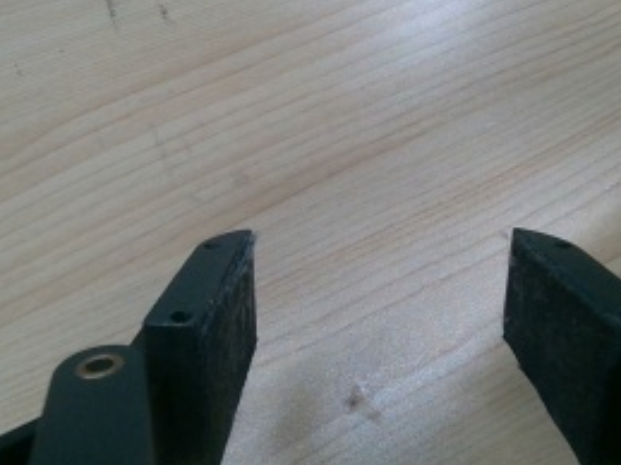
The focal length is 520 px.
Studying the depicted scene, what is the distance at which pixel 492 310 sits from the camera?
0.461 feet

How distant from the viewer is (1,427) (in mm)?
138

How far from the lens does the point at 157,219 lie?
0.554 feet

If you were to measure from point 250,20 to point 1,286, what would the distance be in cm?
13.8

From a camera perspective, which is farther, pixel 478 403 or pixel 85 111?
pixel 85 111

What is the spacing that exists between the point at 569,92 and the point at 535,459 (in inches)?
4.88

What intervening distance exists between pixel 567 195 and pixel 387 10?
10.7 centimetres

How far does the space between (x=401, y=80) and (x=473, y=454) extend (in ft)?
0.422

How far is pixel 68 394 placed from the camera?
2.53 inches

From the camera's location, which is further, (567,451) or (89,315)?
(89,315)

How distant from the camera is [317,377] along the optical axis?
136mm

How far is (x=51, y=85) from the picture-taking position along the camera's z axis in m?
0.209

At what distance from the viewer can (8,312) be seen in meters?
0.156

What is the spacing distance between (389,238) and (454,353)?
0.128ft

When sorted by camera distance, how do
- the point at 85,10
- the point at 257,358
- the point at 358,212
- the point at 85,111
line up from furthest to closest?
the point at 85,10 > the point at 85,111 > the point at 358,212 > the point at 257,358

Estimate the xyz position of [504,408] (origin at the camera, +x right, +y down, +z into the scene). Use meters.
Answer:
(0.048, 0.044, 0.127)

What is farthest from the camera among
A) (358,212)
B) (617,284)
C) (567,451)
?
(358,212)

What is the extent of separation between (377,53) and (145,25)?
10.0 cm

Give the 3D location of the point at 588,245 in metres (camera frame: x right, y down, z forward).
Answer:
(0.080, 0.004, 0.147)

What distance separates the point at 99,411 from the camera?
2.41 inches

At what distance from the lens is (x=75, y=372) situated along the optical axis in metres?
0.068

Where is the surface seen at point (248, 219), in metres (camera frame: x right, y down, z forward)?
(-0.020, -0.004, 0.165)
